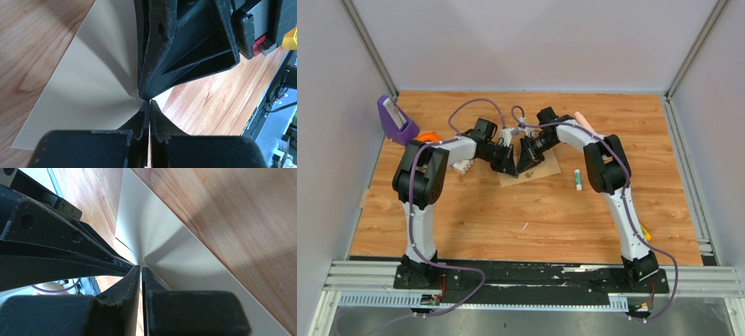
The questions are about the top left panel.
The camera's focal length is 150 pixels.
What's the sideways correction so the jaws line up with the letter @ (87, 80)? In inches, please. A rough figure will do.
left 2

